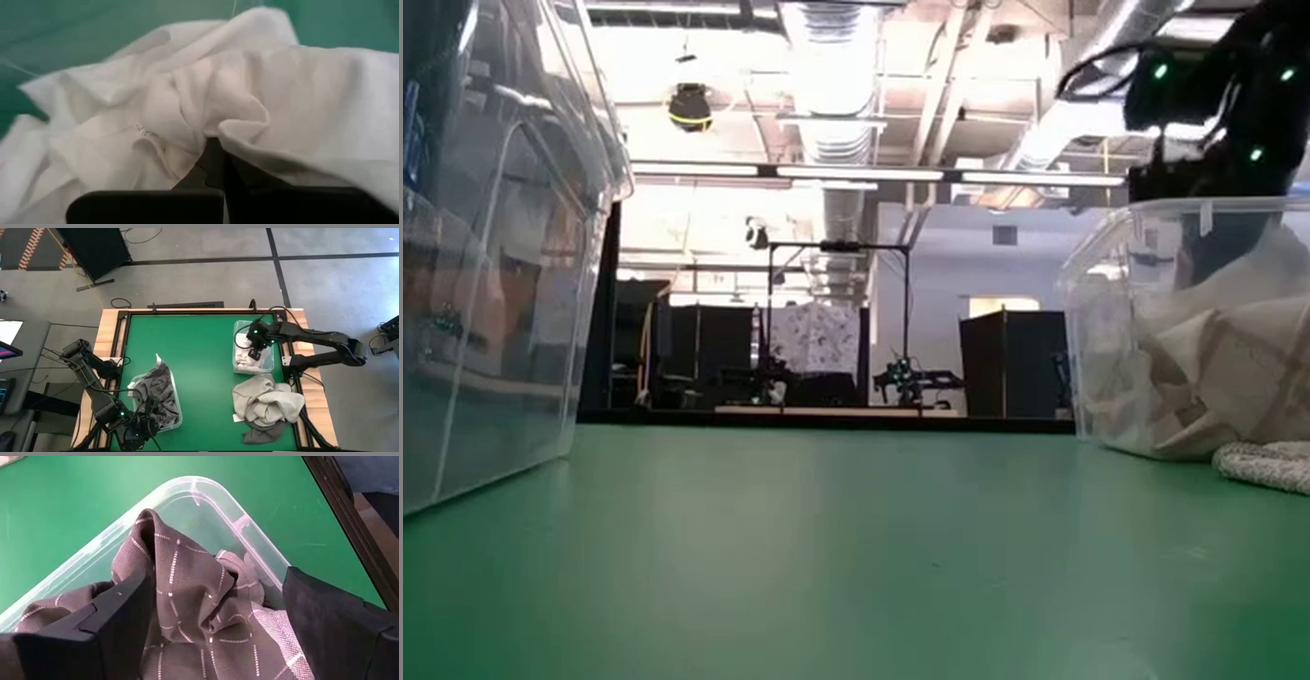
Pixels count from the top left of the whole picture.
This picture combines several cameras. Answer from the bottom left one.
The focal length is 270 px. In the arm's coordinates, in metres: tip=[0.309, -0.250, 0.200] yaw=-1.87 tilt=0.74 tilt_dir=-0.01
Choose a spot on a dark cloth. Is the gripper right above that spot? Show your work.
Dark cloth: pixel (198, 599)
Going straight down, the gripper lands at: (234, 600)
Offset right in the picture ≈ -0.022 m
Offset up in the picture ≈ 0.000 m
Picture right, in the arm's axes = (cos(yaw), sin(yaw)) = (cos(-1.87), sin(-1.87)) = (-0.295, -0.956)
Picture up, in the arm's axes = (-sin(yaw), cos(yaw)) = (0.956, -0.295)
Move = offset right * picture right + offset up * picture up = -0.022 * (-0.295, -0.956) + 0.000 * (0.956, -0.295) = (0.006, 0.021) m
Goal = tip + move = (0.309, -0.250) + (0.006, 0.021) = (0.315, -0.229) m
Distance to move = sqrt(0.006^2 + 0.021^2) = 0.022 m
Lined up (within 0.02 m)? 0.022 >= 0.02, so no
